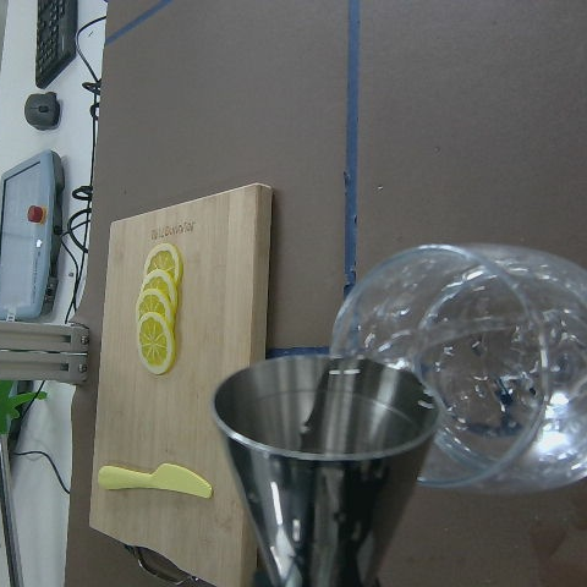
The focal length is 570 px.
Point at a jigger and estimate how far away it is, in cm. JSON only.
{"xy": [325, 416], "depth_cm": 17.0}
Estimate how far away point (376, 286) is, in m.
0.163
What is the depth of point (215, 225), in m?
0.507
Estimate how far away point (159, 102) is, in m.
0.625
